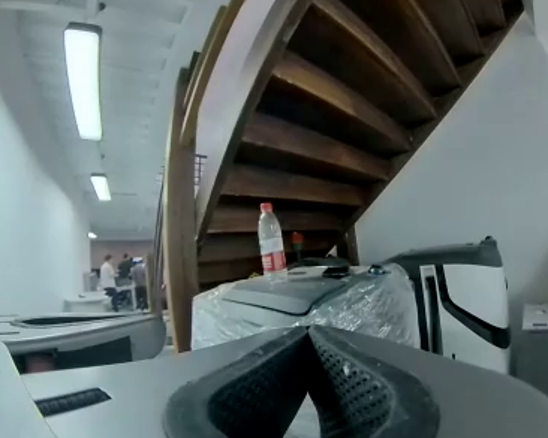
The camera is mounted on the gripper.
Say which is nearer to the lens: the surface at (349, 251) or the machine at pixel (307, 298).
The machine at pixel (307, 298) is closer.

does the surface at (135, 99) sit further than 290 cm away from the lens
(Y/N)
N

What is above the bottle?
It is the underside of a wooden staircase.

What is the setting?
An indoor workspace, like an office

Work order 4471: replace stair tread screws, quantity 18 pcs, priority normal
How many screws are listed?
18 pcs

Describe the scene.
A gripper with dark, textured fingers is in the foreground of an indoor space. Beyond it, a clear bottle with a red cap stands on a grey and white machine partly wrapped in plastic, beneath a dark wooden staircase. On the left, the room stretches back to some people under ceiling lights.

